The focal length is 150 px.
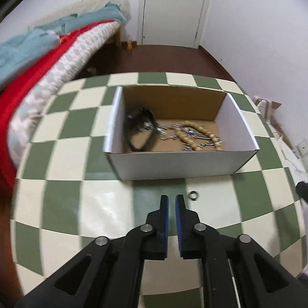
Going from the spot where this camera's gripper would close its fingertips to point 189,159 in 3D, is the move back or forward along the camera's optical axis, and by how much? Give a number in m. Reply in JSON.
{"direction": "forward", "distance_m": 0.023}

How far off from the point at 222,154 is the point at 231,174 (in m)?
0.079

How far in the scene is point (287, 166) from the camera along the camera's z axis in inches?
8.35

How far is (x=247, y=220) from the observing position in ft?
0.528

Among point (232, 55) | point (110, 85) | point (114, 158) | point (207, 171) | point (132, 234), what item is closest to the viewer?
point (132, 234)

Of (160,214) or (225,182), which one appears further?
(225,182)

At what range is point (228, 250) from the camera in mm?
56

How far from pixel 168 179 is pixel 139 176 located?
0.131ft

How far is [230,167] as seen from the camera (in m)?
0.175

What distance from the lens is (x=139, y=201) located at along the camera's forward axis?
17.7 centimetres

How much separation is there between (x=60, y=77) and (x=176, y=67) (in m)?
1.195

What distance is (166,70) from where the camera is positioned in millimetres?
1207

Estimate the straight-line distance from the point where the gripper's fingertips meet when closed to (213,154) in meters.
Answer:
0.066

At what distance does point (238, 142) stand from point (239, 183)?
0.064 m

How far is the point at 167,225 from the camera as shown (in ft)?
0.272

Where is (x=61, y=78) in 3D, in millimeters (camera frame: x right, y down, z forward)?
(-328, -262, 381)

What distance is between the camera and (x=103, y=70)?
120.1 centimetres

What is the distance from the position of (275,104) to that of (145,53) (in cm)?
150.6

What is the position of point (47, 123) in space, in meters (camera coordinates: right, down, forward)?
(-0.233, -0.067, 0.247)

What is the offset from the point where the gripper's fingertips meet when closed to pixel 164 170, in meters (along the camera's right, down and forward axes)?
(-0.001, -0.021, 0.043)

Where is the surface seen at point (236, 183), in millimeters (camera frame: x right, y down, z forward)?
(124, 45, 191)

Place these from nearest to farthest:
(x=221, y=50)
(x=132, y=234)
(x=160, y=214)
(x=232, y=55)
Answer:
(x=132, y=234)
(x=160, y=214)
(x=232, y=55)
(x=221, y=50)

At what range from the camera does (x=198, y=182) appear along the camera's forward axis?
7.60 inches

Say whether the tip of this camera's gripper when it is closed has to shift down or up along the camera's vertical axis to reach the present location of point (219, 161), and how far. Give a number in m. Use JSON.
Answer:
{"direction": "up", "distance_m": 0.032}

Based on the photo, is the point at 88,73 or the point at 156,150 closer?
the point at 156,150

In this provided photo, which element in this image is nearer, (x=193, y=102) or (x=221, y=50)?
(x=193, y=102)

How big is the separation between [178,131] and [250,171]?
0.140m
